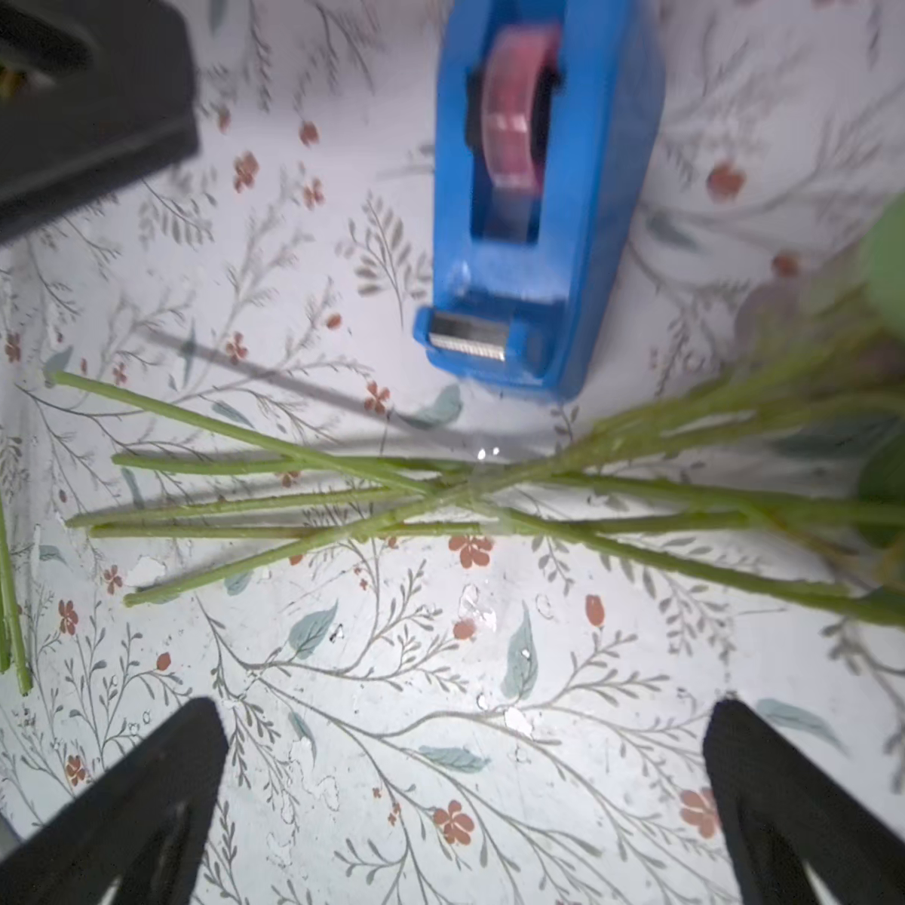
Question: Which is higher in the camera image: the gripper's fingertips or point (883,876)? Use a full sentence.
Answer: The gripper's fingertips are higher in the camera image.

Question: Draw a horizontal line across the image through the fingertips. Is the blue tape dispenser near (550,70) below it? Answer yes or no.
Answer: No.

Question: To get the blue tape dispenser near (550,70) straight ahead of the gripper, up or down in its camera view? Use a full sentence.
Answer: To point straight at the blue tape dispenser near (550,70), the robot's hand shifts in its camera picture up.

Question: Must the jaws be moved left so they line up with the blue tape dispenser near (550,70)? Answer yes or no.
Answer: No

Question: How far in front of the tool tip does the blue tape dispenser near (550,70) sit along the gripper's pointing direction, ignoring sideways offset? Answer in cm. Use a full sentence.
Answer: Along where the gripper points, the separation between its tips and the blue tape dispenser near (550,70) is 9.9 centimetres.

